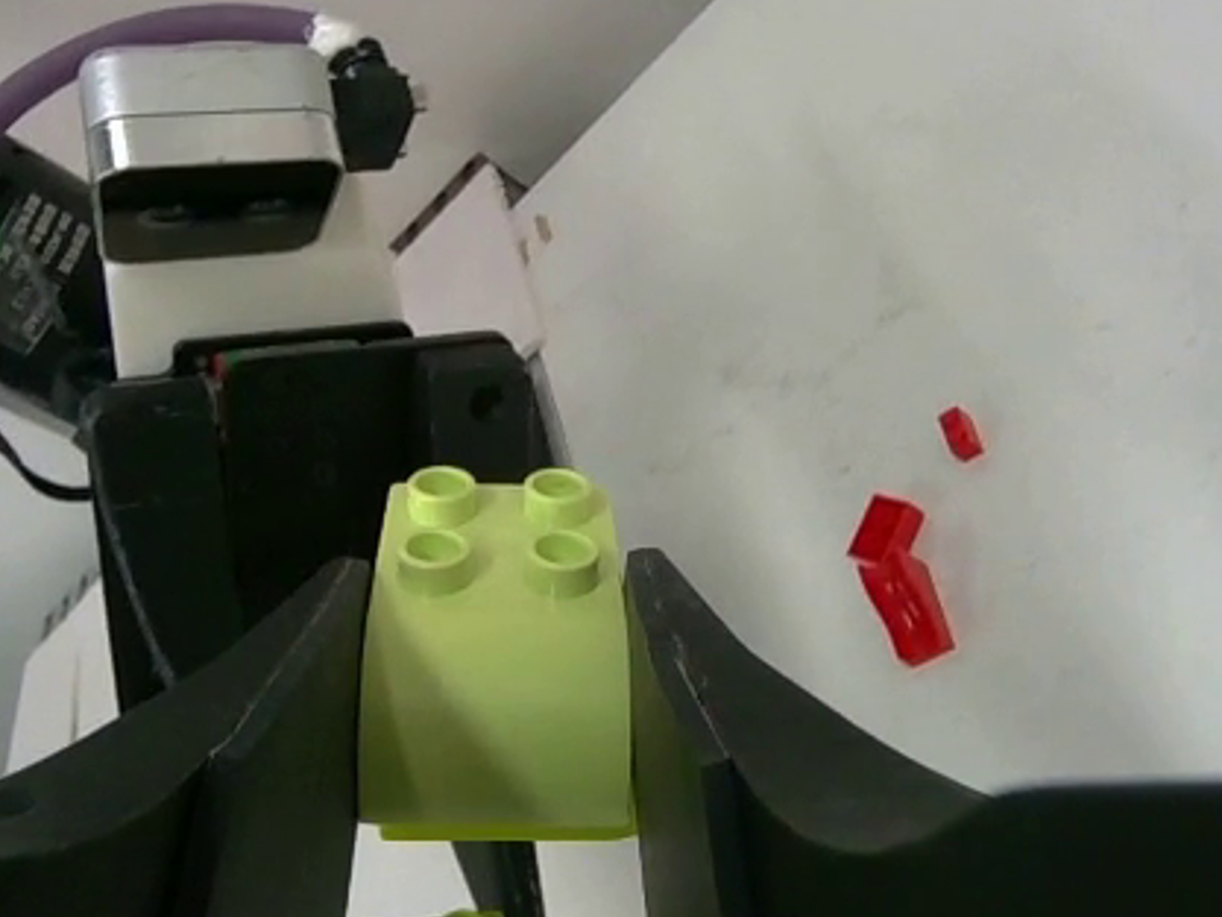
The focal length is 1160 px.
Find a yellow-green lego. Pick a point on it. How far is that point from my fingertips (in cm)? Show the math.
Where the fingertips would meet: pixel (501, 577), depth ≈ 14.9 cm
Yellow-green lego: pixel (493, 675), depth ≈ 12.9 cm
Ahead = object depth − fingertip depth = 12.9 − 14.9 = -2.0 cm
Right of the fingertips ≈ 0.0 cm
Down from the fingertips ≈ 0.8 cm
Distance = √(ahead² + right² + down²) = √((-2.0)² + 0.0² + 0.8²) = 2.2 cm
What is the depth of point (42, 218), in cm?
27.8
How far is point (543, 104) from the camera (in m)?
0.752
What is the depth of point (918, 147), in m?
0.469
